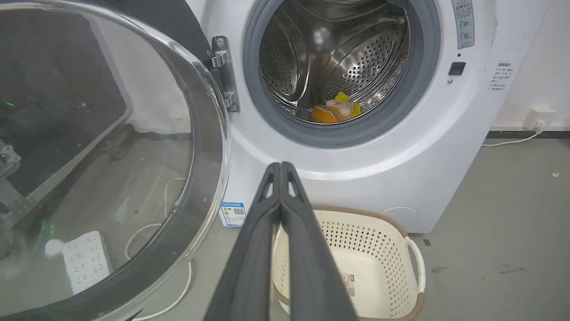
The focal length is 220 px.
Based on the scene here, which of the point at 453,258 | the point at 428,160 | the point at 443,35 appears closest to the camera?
the point at 443,35

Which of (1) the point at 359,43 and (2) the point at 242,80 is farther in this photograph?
(1) the point at 359,43

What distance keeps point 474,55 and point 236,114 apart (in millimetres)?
438

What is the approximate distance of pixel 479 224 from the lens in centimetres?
64.4

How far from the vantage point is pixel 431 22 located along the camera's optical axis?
32.4 centimetres

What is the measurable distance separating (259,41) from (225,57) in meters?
0.066

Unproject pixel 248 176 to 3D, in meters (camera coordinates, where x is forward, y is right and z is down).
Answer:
(0.532, -0.086, 0.051)

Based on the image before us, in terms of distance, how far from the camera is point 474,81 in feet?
1.189

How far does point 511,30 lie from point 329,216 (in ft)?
1.603

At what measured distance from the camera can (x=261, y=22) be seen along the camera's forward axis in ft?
1.150

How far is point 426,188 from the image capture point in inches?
19.78

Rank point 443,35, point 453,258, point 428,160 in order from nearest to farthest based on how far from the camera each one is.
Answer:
1. point 443,35
2. point 428,160
3. point 453,258

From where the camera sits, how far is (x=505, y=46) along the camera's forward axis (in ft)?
1.038

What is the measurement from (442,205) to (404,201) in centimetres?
9.9

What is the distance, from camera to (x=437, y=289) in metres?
0.517

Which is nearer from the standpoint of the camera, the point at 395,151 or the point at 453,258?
the point at 395,151

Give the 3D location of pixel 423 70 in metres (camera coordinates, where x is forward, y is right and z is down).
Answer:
(0.368, 0.242, -0.148)

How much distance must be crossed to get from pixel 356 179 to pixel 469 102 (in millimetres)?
257

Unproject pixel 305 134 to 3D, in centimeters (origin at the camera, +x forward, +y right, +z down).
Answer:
(47.4, 4.8, -4.7)

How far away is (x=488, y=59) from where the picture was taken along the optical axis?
33.3 cm

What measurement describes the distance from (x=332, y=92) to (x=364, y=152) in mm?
352

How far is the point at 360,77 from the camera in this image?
0.688m

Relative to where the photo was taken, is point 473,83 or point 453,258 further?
point 453,258
